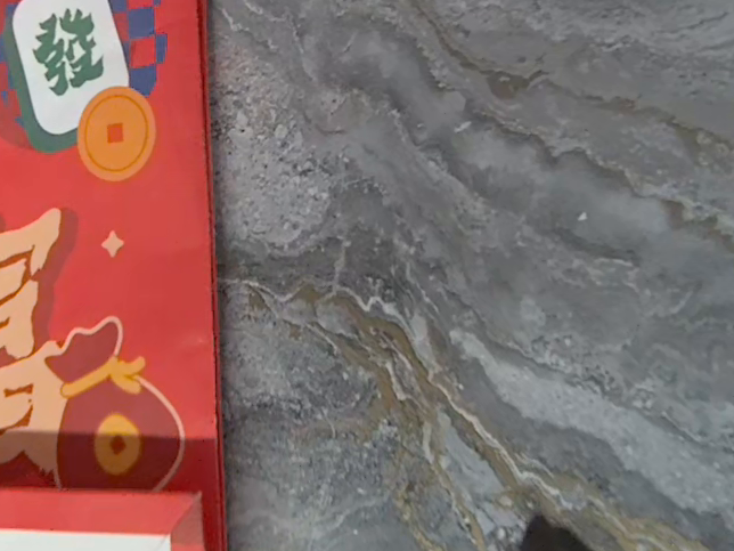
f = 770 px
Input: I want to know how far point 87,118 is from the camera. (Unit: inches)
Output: 8.8 inches or so.
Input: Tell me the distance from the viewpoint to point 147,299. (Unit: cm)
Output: Its depth is about 21.9 centimetres.
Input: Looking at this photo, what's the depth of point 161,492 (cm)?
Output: Maybe 19.9 centimetres.
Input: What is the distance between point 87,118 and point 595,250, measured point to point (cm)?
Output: That's roughly 14.9 centimetres.
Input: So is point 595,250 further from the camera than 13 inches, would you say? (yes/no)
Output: no
